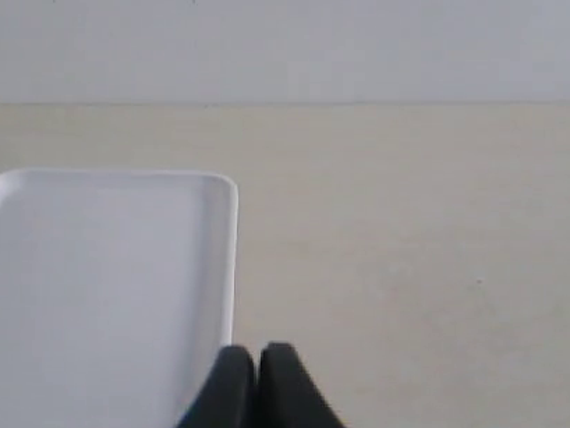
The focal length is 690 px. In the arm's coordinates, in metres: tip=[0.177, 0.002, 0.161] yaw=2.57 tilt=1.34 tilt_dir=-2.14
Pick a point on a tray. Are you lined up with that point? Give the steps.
Tray: pixel (56, 296)
Spot straight below the gripper: below the image
Offset right in the image ≈ -0.127 m
Offset up in the image ≈ 0.246 m
Image right, in the arm's axes = (cos(yaw), sin(yaw)) = (cos(2.57), sin(2.57)) = (-0.841, 0.541)
Image up, in the arm's axes = (-sin(yaw), cos(yaw)) = (-0.541, -0.841)
Move = offset right × image right + offset up × image up = -0.127 × (-0.841, 0.541) + 0.246 × (-0.541, -0.841) = (-0.026, -0.276) m
Target = tip + move = (0.177, 0.002) + (-0.026, -0.276) = (0.151, -0.274) m
Distance to move = √((-0.026)² + (-0.276)²) = 0.277 m
Lined up (within 0.02 m)? 0.277 ≥ 0.02, so no
